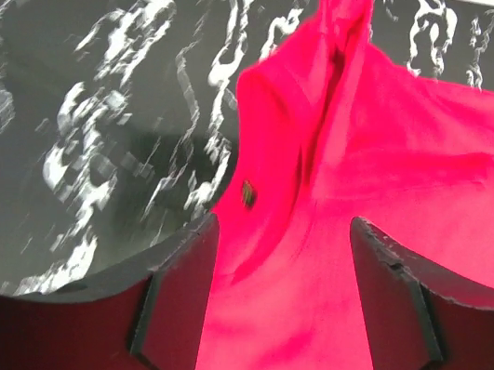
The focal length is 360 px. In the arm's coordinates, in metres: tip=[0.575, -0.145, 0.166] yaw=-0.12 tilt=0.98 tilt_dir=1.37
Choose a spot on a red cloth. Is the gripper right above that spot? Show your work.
Red cloth: at (468, 174)
Going straight down, the gripper lands at: (266, 223)
Offset right in the picture ≈ 0.169 m
Offset up in the picture ≈ 0.043 m
Picture right, in the arm's axes = (cos(yaw), sin(yaw)) = (cos(-0.12), sin(-0.12)) = (0.993, -0.120)
Picture up, in the arm's axes = (-sin(yaw), cos(yaw)) = (0.120, 0.993)
Move = offset right * picture right + offset up * picture up = 0.169 * (0.993, -0.120) + 0.043 * (0.120, 0.993) = (0.173, 0.022) m
Goal = tip + move = (0.575, -0.145) + (0.173, 0.022) = (0.748, -0.123) m
Length of the move = sqrt(0.173^2 + 0.022^2) = 0.174 m
Lined up (within 0.02 m)? 0.174 >= 0.02, so no
